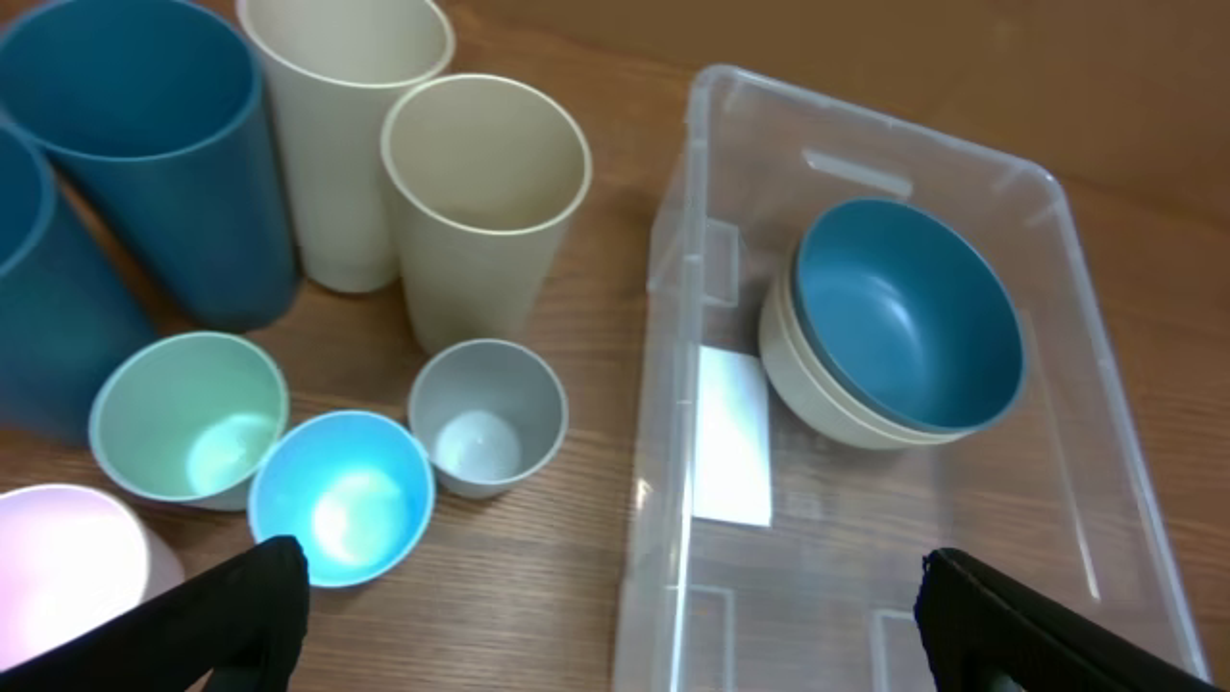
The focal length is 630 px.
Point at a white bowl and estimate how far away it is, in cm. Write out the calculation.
Position in the image: (813, 395)
Edges: (761, 315), (906, 447)
Span in pixels = √((906 − 761)² + (447 − 315)²) = 196 px
Physical span ≈ 12.4 cm
Distance from the camera = focal length × physical span ÷ span in pixels = 630 × 12.4 ÷ 196 = 39.9 cm
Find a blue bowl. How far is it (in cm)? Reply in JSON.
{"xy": [904, 304], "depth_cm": 47.1}
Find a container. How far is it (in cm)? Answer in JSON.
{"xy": [762, 608], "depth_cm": 38.8}
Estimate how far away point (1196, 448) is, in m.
0.554
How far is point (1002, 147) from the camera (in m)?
0.652
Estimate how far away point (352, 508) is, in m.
0.342
